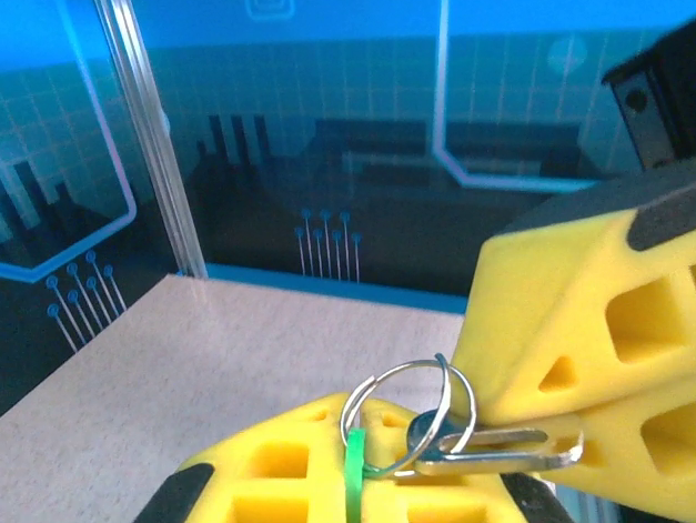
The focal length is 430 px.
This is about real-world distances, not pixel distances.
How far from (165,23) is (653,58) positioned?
0.739 metres

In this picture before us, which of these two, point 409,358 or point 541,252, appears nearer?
point 541,252

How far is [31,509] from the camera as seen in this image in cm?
47.1

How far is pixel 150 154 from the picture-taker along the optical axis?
0.767m

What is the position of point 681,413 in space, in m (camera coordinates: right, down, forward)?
(0.051, 0.023, 0.065)

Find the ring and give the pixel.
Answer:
(373,381)

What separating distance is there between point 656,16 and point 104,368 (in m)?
0.854

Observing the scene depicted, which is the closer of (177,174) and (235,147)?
(235,147)

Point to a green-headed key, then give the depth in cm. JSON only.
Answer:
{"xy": [356, 458], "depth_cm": 6.4}

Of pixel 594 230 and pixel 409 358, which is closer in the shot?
pixel 594 230

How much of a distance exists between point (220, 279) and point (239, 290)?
10.4cm

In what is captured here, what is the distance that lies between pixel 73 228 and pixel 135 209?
12.5 centimetres

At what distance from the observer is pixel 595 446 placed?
0.062 metres

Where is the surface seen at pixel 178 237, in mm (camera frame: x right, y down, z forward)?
(-336, -48, 856)

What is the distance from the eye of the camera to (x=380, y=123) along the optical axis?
0.641m

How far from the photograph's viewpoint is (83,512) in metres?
0.464

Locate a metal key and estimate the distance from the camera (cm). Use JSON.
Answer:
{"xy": [497, 446], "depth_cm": 6.5}

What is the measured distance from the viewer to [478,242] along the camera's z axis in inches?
27.20

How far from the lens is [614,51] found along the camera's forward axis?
50.6cm

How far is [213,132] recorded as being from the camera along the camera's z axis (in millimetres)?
742
